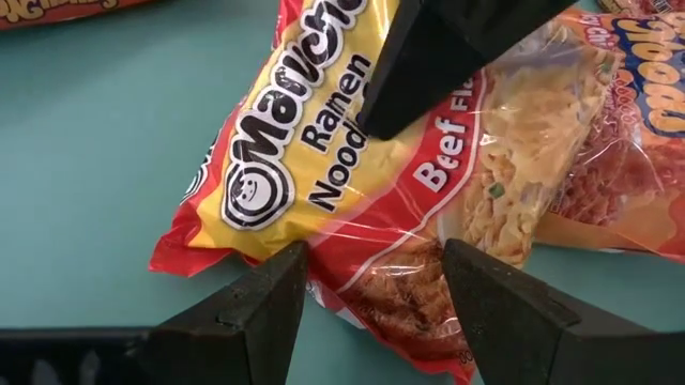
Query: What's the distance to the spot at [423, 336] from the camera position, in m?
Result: 0.102 m
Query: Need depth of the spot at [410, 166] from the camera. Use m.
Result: 0.101 m
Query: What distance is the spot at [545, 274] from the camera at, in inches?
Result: 5.4 in
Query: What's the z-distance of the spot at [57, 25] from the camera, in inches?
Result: 5.3 in
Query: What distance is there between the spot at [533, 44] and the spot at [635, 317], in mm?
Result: 114 mm
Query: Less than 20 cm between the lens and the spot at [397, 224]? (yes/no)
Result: Yes
